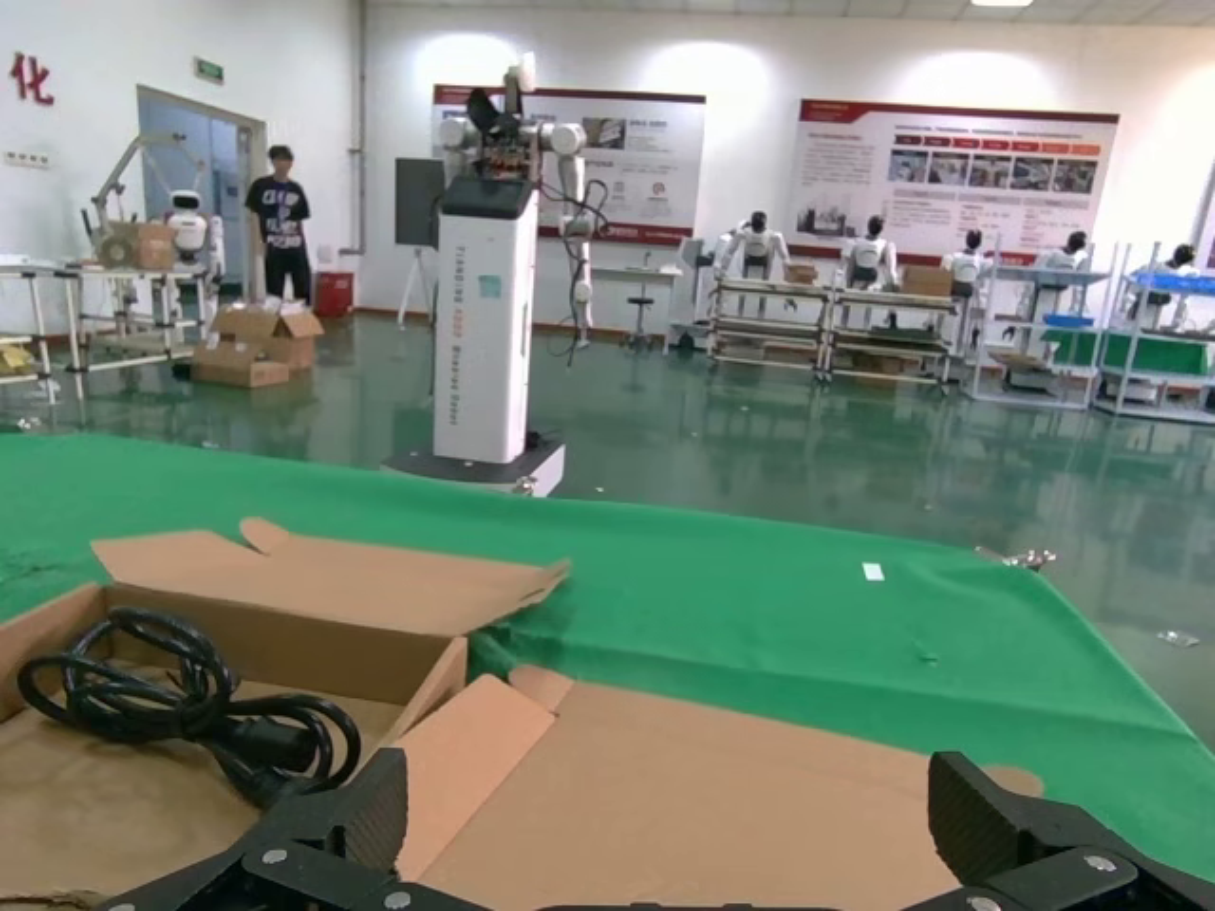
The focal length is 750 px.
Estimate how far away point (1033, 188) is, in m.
6.023
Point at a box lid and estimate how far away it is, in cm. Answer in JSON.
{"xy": [403, 589], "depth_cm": 58.7}
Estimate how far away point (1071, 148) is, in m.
5.914
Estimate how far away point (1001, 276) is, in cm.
587.0
